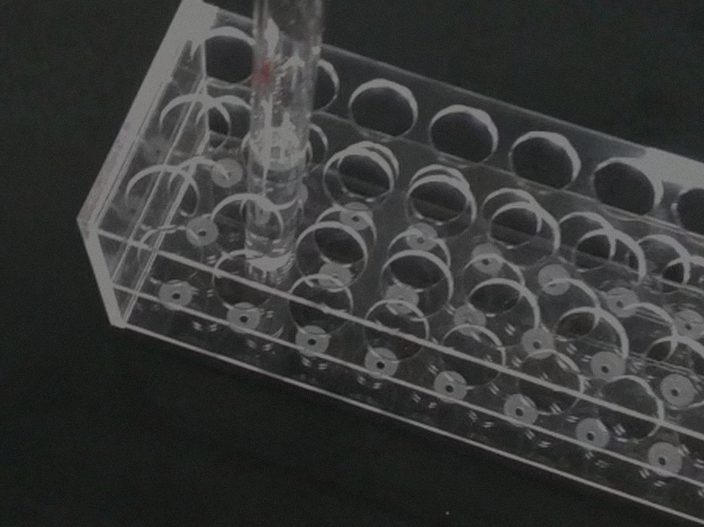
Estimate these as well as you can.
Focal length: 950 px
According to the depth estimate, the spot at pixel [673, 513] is 30.6 cm from the camera.
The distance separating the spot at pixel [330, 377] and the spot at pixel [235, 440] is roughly 3.7 cm.
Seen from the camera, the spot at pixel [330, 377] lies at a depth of 31.0 cm.
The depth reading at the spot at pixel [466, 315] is 28.3 cm.
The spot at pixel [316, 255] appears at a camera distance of 28.9 cm.
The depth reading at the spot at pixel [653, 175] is 27.7 cm.
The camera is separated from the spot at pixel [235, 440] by 30.0 cm.
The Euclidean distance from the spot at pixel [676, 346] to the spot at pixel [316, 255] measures 11.1 cm.
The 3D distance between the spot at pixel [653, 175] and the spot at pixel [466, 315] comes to 6.5 cm.
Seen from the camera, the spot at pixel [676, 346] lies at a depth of 29.1 cm.
